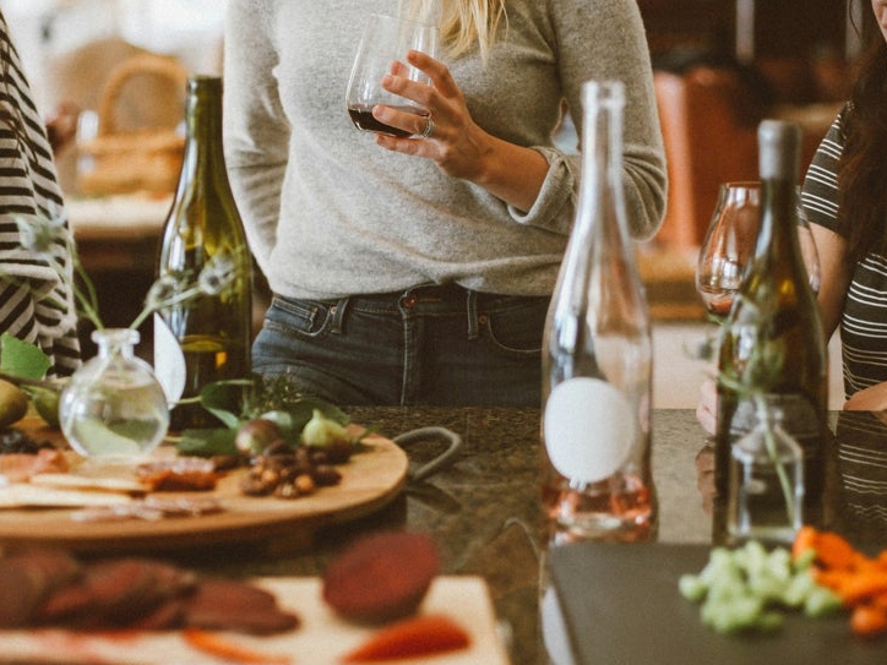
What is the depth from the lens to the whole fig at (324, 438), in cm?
112.9
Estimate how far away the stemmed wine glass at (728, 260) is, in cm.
126.8
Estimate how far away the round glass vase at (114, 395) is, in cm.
107.2
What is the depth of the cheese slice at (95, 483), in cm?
101.6
